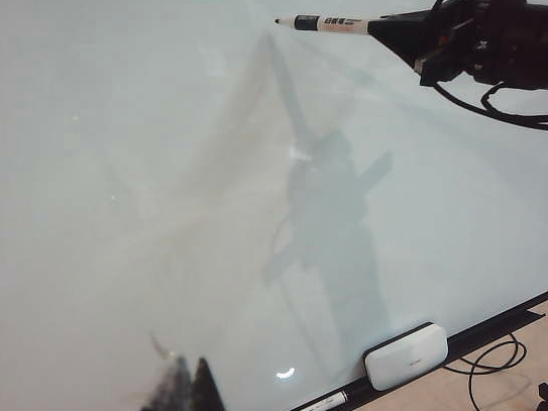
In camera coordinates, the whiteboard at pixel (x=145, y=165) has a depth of 522 mm.
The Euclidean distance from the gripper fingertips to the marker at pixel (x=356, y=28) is 395 mm.
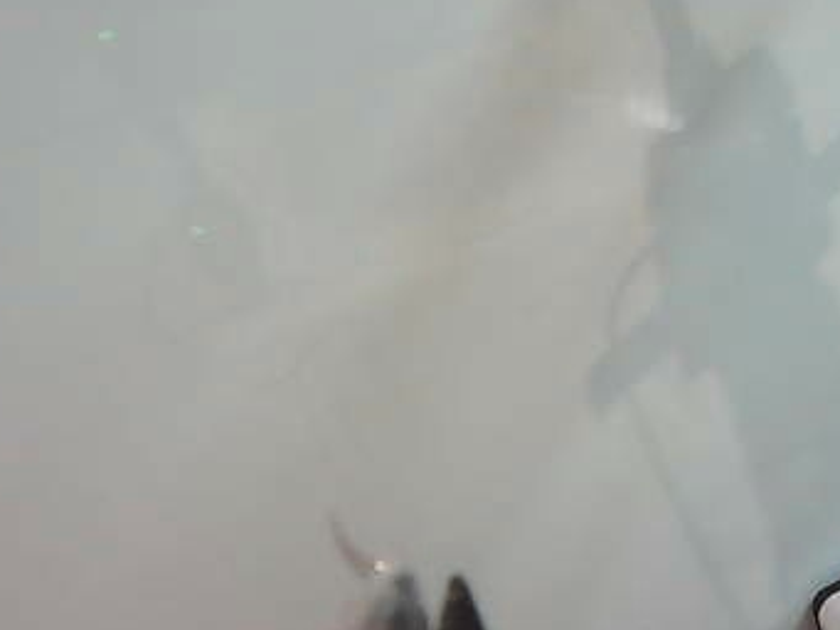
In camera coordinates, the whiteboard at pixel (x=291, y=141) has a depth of 524 mm.
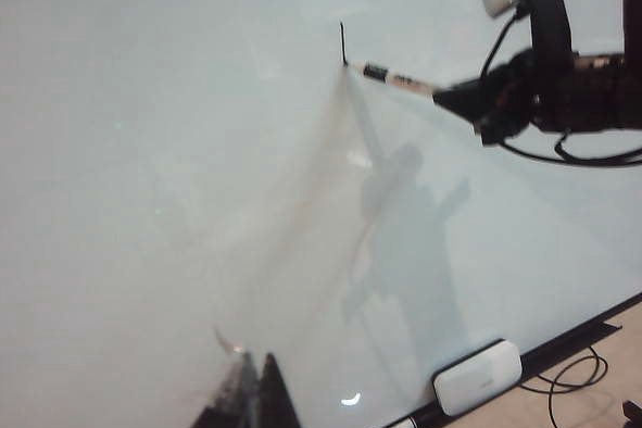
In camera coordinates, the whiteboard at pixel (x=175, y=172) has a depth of 521 mm.
